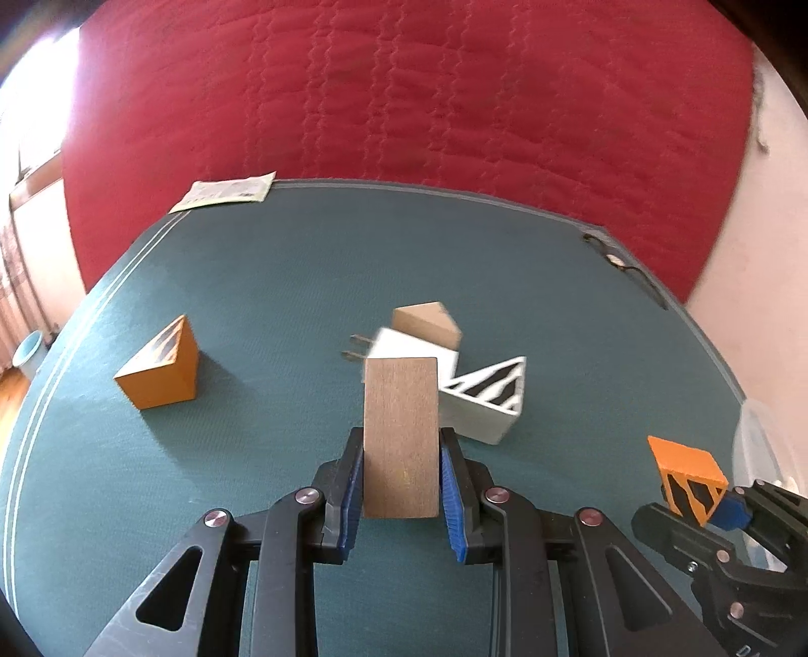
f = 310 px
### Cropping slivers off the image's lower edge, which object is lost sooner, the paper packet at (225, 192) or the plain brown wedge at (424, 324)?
The plain brown wedge

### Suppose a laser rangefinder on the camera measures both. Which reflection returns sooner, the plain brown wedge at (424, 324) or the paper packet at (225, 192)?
The plain brown wedge

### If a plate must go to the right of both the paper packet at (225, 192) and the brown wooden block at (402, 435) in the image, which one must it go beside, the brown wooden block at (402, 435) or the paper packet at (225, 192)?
The brown wooden block

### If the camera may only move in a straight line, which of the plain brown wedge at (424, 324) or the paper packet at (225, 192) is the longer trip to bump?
The paper packet

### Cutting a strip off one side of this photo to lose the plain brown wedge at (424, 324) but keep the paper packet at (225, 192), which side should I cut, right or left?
Right

